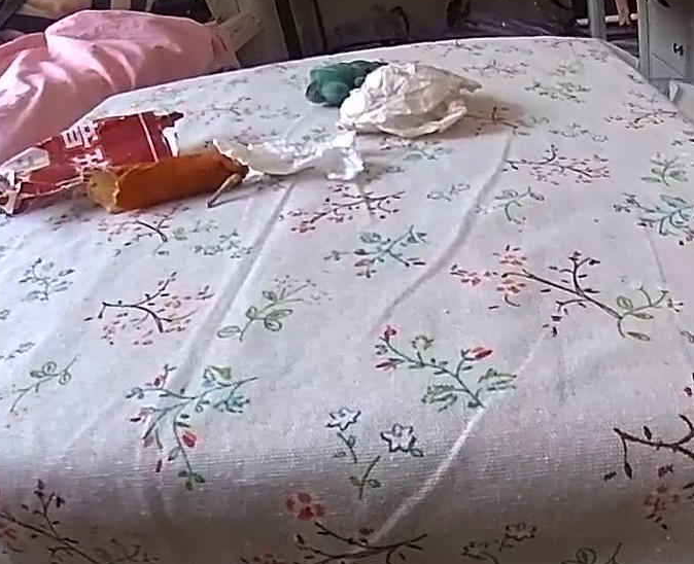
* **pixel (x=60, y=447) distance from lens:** 7.4 inches.
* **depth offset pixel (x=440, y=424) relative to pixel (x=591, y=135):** -6.9 inches.
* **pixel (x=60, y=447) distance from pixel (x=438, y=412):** 4.8 inches.
